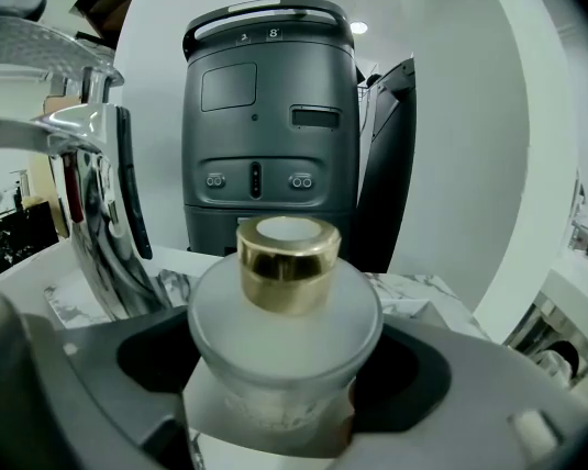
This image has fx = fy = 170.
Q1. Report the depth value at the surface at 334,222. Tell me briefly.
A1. The surface at 334,222 is at a depth of 0.446 meters.

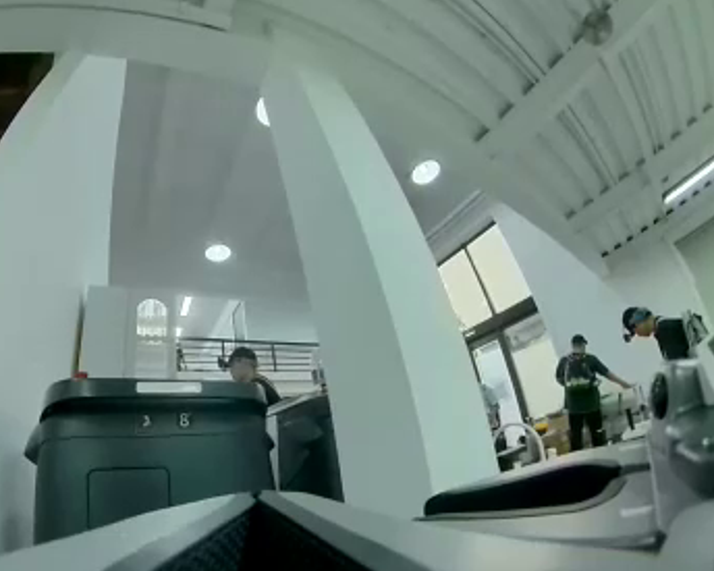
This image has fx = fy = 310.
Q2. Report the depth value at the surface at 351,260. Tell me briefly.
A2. The surface at 351,260 is at a depth of 0.677 meters.

